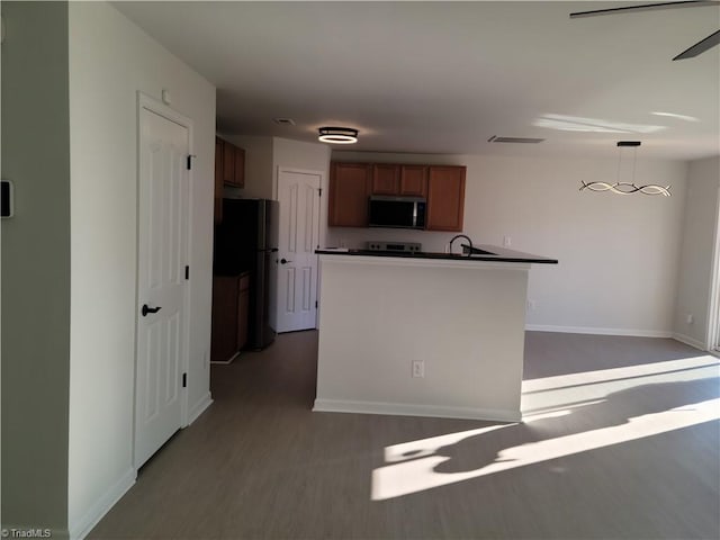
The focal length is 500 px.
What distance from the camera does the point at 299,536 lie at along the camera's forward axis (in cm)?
221

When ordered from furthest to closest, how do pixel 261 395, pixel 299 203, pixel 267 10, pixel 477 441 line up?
pixel 299 203
pixel 261 395
pixel 477 441
pixel 267 10

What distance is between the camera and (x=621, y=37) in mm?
2307

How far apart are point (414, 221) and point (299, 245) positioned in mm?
1490

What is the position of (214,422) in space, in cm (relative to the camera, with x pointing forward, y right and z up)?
(338, -99, -103)

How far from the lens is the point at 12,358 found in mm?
2008

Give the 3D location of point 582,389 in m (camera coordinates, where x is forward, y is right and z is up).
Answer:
(4.42, 1.97, -1.06)

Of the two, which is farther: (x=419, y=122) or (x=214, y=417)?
(x=419, y=122)

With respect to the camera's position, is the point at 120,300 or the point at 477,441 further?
the point at 477,441

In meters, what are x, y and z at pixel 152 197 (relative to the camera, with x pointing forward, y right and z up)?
(2.65, -1.10, 0.39)

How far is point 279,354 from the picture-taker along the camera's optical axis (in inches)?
202

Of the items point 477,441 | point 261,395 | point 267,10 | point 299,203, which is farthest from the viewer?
point 299,203

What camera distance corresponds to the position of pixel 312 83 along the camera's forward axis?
11.0ft

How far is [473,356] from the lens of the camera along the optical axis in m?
3.66

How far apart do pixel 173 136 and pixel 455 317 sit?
2229 mm

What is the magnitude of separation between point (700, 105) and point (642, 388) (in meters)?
2.45

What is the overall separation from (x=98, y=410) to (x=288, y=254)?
388 centimetres

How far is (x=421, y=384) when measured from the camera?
12.1ft

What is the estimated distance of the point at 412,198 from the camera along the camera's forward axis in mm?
6352

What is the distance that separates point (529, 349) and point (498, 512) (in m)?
3.56

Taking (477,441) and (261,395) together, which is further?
(261,395)

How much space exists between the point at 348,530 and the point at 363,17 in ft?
7.58

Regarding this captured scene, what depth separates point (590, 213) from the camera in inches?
261
